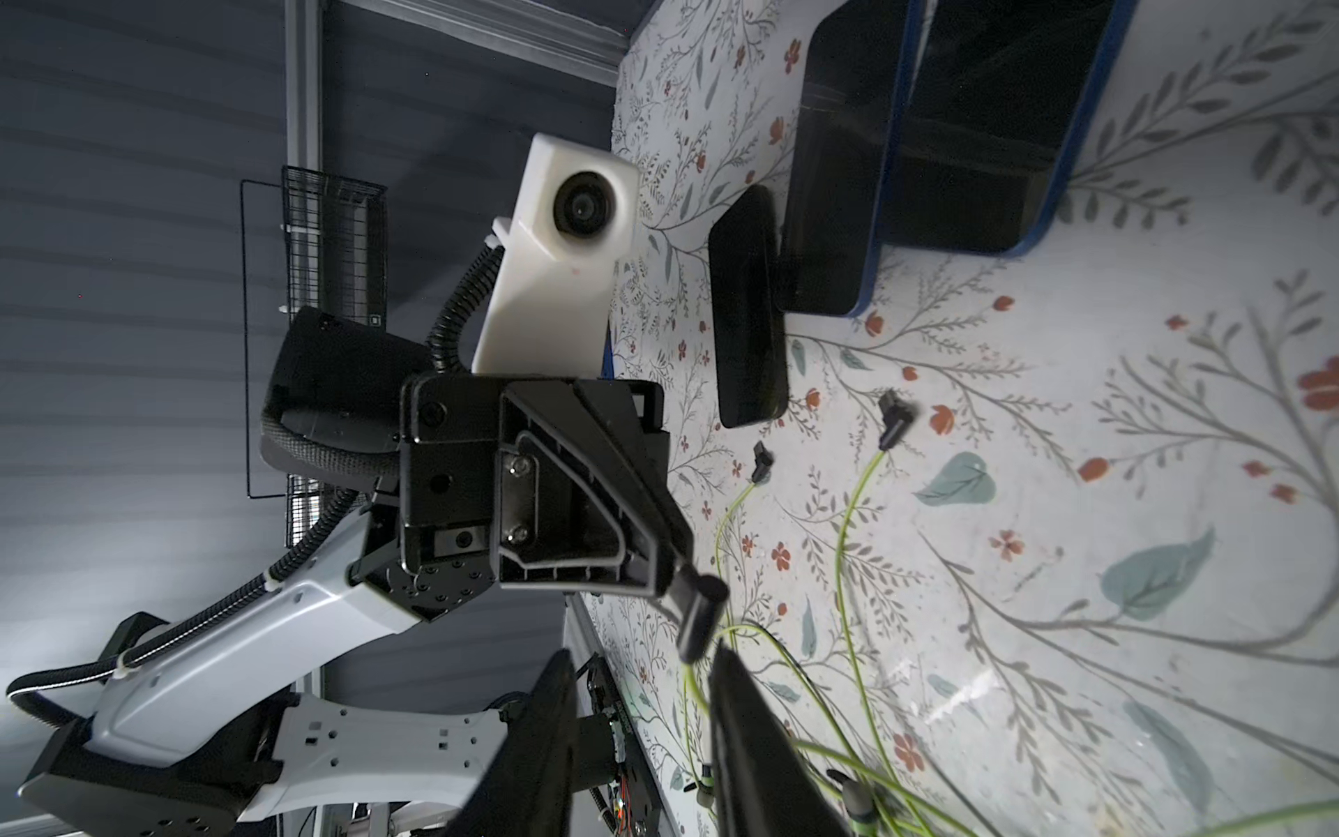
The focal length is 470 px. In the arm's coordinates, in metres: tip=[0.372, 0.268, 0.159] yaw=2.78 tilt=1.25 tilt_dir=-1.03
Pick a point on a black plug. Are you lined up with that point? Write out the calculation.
Black plug: pixel (699, 605)
Spot straight below the gripper: (1076, 614)
Gap right in the image ~ 0.005 m (as if seen from straight overhead; perspective puts the point's pixel left of the landing spot)
Gap up in the image ~ 0.014 m
Image right, in the arm's axes = (cos(yaw), sin(yaw)) = (cos(2.78), sin(2.78)) = (-0.935, 0.354)
Image up, in the arm's axes = (-sin(yaw), cos(yaw)) = (-0.354, -0.935)
Move = gap right * image right + gap up * image up = 0.005 * (-0.935, 0.354) + 0.014 * (-0.354, -0.935) = (-0.010, -0.011) m
New position = tip + move = (0.372, 0.268) + (-0.010, -0.011) = (0.362, 0.257) m
Length of the move = sqrt((-0.010)**2 + (-0.011)**2) = 0.015 m
Lined up (within 0.02 m)? 0.015 < 0.02, so yes
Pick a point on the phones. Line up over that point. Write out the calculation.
Phones: pixel (750, 312)
Spot straight below the gripper: (1076, 614)
Gap right in the image ~ -0.153 m
Gap up in the image ~ 0.147 m
Image right, in the arm's axes = (cos(yaw), sin(yaw)) = (cos(2.78), sin(2.78)) = (-0.935, 0.354)
Image up, in the arm's axes = (-sin(yaw), cos(yaw)) = (-0.354, -0.935)
Move = gap right * image right + gap up * image up = -0.153 * (-0.935, 0.354) + 0.147 * (-0.354, -0.935) = (0.091, -0.192) m
New position = tip + move = (0.372, 0.268) + (0.091, -0.192) = (0.463, 0.076) m
Length of the move = sqrt(0.091**2 + (-0.192)**2) = 0.212 m
Already lined up (within 0.02 m)? 0.212 >= 0.02, so no
